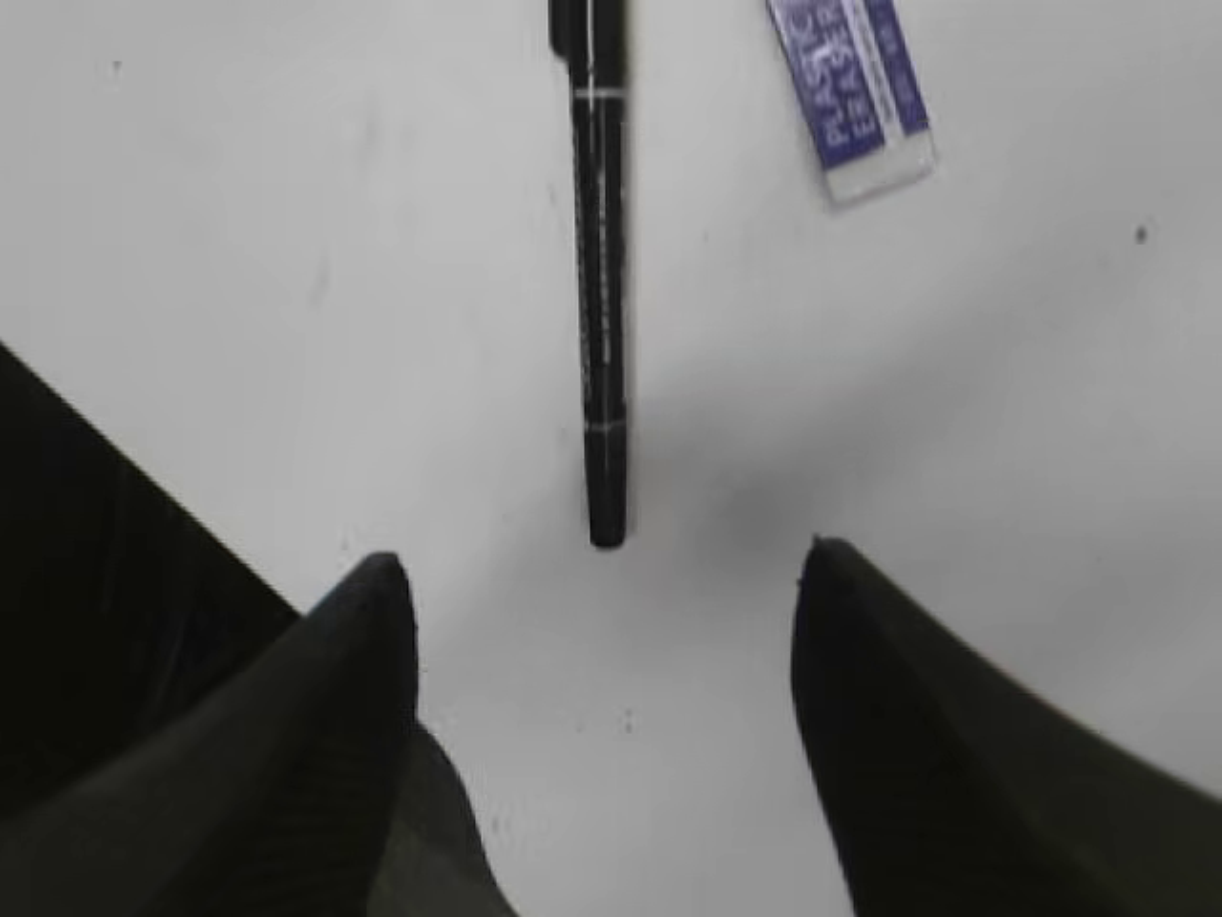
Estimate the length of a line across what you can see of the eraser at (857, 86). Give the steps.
Physical size ≈ 2.0 cm
Edges: (798, 106), (913, 69)
Size in the image = √((913 − 798)² + (106 − 69)²) = 121 px
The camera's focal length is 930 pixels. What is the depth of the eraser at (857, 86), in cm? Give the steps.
Distance = focal length × physical size ÷ size in the image = 930 × 2.0 ÷ 121 = 15.4 cm
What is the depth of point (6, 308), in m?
0.207
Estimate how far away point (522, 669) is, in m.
0.218
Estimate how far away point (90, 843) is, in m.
0.062
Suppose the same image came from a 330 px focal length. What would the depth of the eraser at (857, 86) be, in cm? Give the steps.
Distance = focal length × physical size ÷ size in the image = 330 × 2.0 ÷ 121 = 5.5 cm
